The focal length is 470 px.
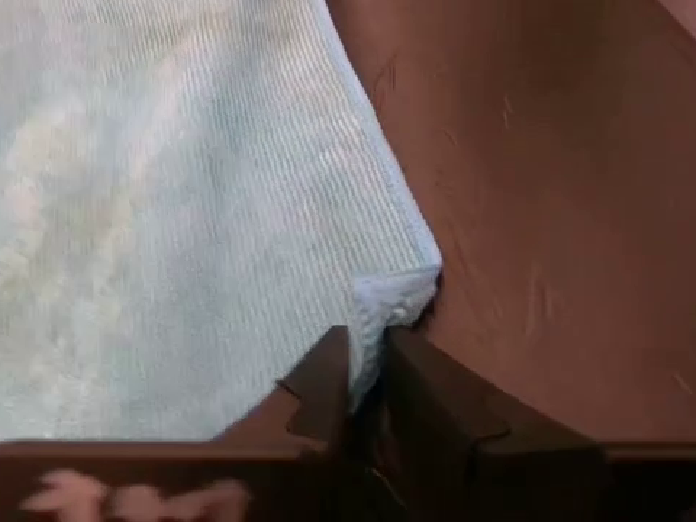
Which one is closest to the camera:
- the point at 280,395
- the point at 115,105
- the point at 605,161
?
the point at 280,395

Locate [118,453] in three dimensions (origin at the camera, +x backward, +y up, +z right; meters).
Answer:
(-0.034, -0.014, -0.017)

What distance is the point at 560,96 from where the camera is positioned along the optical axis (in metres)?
0.145

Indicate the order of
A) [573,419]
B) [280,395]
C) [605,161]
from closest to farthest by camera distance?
[280,395] < [573,419] < [605,161]

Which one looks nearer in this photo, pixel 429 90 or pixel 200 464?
pixel 200 464

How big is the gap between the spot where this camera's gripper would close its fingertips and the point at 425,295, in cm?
2.0

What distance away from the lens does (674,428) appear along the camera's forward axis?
10.1cm

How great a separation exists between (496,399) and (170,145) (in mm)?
122

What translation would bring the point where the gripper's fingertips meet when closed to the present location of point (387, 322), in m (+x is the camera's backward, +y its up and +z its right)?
(-0.004, 0.004, 0.006)

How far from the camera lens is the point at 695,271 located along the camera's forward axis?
0.115 m

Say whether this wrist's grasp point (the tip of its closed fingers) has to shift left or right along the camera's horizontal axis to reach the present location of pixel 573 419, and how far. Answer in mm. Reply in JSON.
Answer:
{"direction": "right", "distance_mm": 46}

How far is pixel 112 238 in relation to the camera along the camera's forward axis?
13.7 cm

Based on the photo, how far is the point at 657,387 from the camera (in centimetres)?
10.5

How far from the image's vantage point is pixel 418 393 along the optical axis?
0.258 feet

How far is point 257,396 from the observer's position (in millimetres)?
112

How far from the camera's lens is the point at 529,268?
0.404 ft

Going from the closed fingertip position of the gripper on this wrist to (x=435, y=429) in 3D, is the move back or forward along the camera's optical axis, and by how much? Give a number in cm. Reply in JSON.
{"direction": "back", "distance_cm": 3.9}

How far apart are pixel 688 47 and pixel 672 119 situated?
0.091ft

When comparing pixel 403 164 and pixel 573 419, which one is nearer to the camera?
pixel 573 419

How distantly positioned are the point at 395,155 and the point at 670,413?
9.6cm

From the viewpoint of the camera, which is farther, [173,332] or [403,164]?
[403,164]

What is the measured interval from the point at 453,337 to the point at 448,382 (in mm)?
44

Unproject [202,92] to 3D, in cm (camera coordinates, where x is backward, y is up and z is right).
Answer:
(-15.0, 5.5, -4.8)

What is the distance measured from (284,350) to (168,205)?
5.8cm

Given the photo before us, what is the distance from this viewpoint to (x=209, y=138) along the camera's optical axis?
144 mm

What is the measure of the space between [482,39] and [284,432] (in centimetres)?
15.0

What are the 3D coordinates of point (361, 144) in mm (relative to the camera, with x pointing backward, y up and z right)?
(-136, 34, 4)
